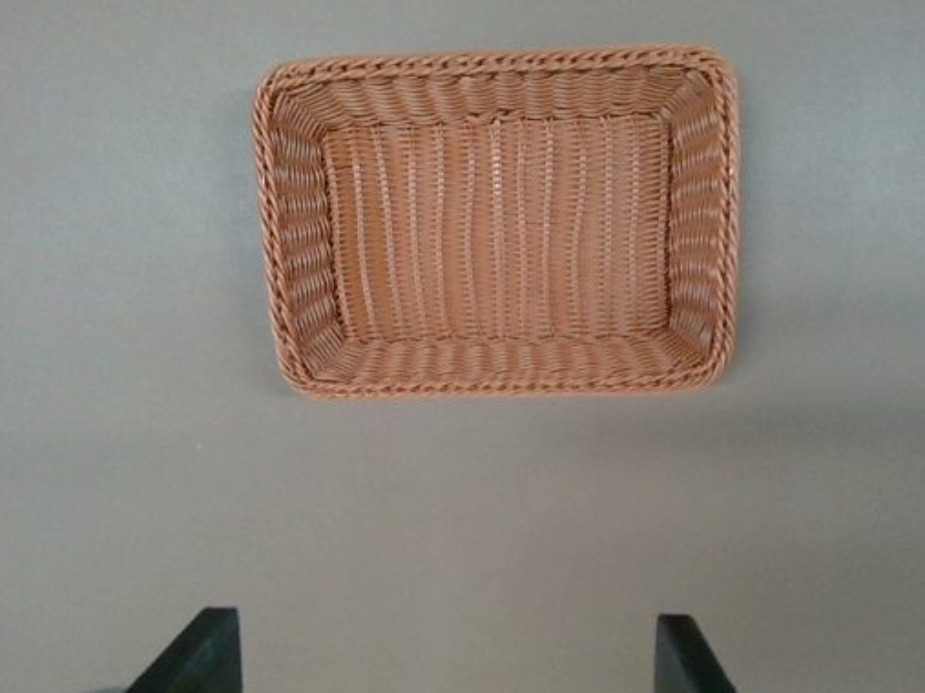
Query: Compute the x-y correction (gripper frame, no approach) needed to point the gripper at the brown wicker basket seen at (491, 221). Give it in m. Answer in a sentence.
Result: The alignment correction needed for the brown wicker basket seen at (491, 221) in the gripper frame is 0.007 m to the right and 0.158 m up.
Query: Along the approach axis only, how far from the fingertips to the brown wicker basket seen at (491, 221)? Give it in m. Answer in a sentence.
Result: The forward distance from the fingertips along the tool axis to the brown wicker basket seen at (491, 221) is 0.420 m.
